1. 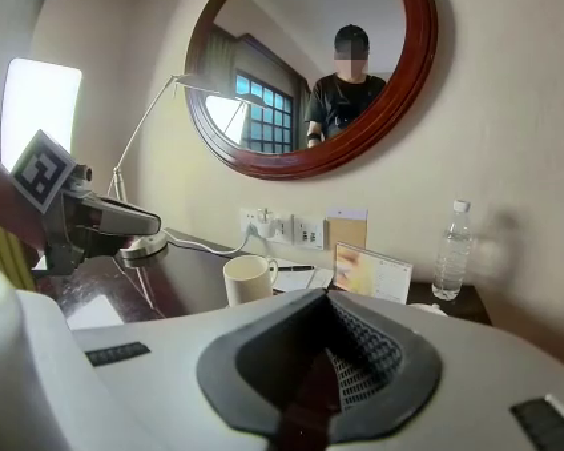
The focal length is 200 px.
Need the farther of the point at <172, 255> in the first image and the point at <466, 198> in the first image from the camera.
point at <172, 255> in the first image

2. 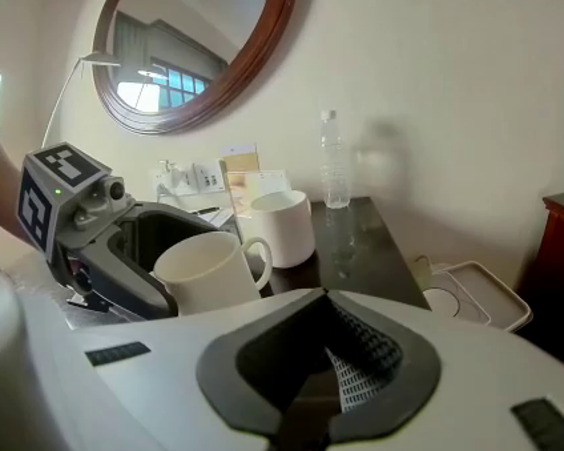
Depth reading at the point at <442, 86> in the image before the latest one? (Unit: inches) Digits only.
10.2

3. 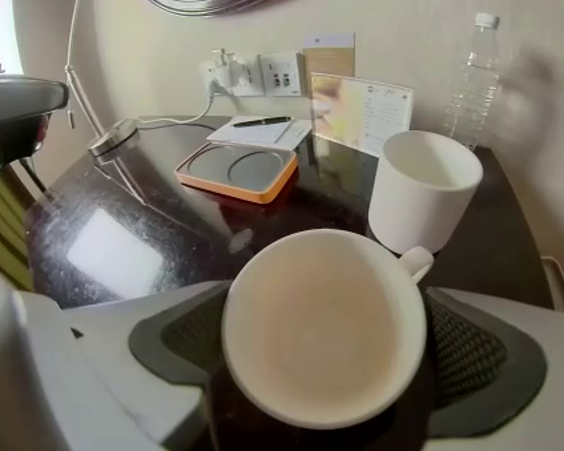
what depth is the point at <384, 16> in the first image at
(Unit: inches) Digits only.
10.1

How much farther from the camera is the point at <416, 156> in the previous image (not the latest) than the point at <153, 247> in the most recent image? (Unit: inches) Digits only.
6.3

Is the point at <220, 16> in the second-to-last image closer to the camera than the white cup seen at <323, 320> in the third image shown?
no

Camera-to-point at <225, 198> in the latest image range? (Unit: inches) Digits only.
10.8

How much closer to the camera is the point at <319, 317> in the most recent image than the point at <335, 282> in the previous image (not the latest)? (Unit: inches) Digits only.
6.0

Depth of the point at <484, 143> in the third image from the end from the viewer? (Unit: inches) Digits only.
9.9

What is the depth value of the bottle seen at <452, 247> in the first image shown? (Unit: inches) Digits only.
12.1

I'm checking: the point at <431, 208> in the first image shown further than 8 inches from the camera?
yes

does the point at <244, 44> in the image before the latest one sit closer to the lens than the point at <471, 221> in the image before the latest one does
yes

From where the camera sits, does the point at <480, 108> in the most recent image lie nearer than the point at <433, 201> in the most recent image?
no

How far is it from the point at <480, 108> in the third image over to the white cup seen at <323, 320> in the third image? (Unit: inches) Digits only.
12.9

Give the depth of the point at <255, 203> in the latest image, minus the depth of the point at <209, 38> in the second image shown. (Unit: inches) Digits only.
-5.3

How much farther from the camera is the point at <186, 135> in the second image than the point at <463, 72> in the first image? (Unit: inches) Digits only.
12.1

